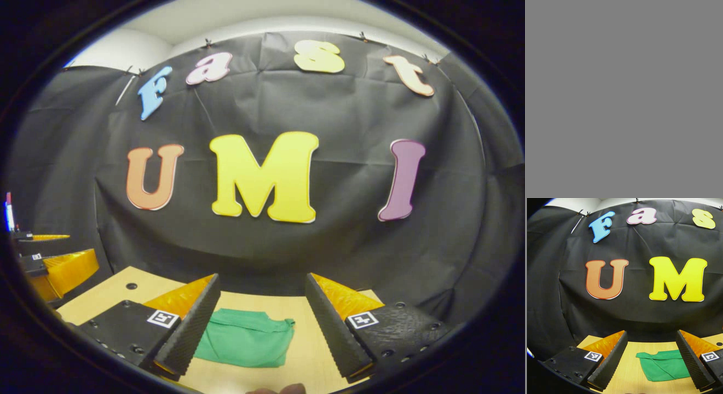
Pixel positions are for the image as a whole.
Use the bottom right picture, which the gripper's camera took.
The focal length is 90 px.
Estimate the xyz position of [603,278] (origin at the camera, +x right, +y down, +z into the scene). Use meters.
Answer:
(-0.116, -0.101, 0.458)

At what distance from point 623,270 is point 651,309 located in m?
0.26

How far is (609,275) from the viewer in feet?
1.47

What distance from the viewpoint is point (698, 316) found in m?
0.38

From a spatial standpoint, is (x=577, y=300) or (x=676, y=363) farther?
(x=577, y=300)

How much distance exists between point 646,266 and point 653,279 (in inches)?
3.18

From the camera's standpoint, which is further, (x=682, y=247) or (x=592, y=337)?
(x=592, y=337)

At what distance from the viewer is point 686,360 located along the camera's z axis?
6.1cm

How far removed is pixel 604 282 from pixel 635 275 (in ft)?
0.54

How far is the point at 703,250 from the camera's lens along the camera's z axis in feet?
0.89

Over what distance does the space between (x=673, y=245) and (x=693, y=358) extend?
0.47m

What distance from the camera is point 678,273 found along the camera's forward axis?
0.35 m

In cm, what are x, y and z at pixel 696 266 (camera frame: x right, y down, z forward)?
(32.0, -16.3, 31.3)

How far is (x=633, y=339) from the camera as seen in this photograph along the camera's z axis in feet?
1.65

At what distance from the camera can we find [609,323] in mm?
500

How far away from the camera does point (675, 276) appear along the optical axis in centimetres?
36.0
